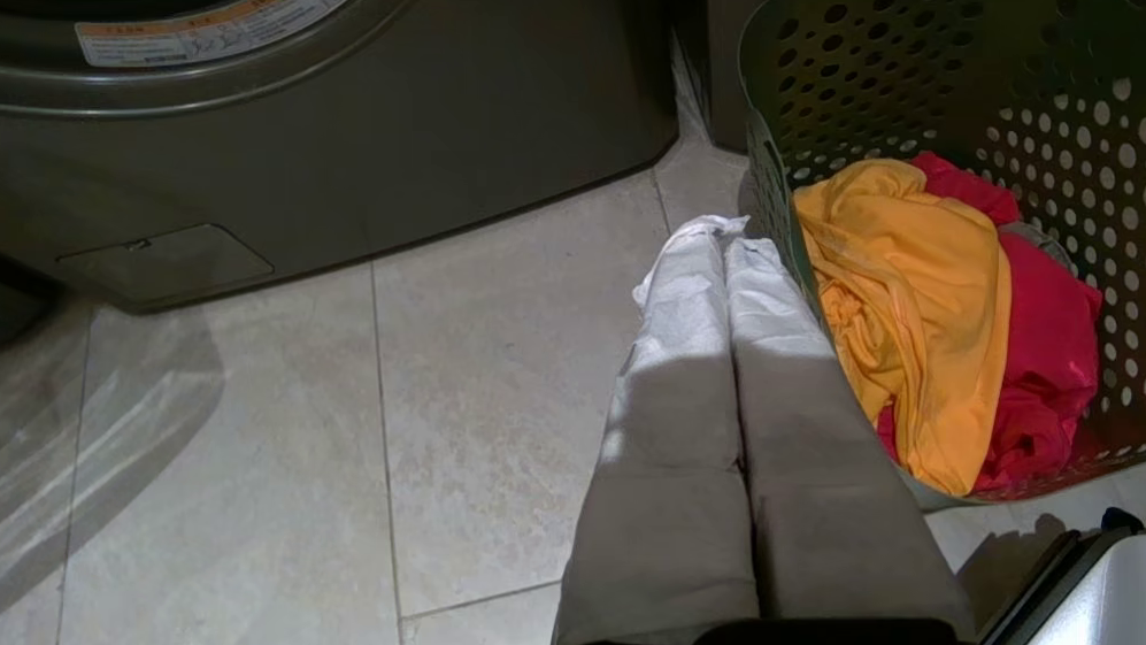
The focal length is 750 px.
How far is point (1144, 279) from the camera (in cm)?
54.6
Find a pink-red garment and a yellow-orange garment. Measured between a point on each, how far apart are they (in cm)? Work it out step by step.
Pink-red garment: pixel (1041, 355), depth: about 60.3 cm
Yellow-orange garment: pixel (905, 300), depth: about 58.4 cm
Gap in the image plane: about 12.7 cm
Depth gap = 60.3 - 58.4 = 1.9 cm
Total distance = sqrt(gap in the image plane^2 + depth gap^2) = sqrt(12.7^2 + 1.9^2) = 12.8 cm
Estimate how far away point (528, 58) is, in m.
0.65
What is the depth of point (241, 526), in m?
0.74
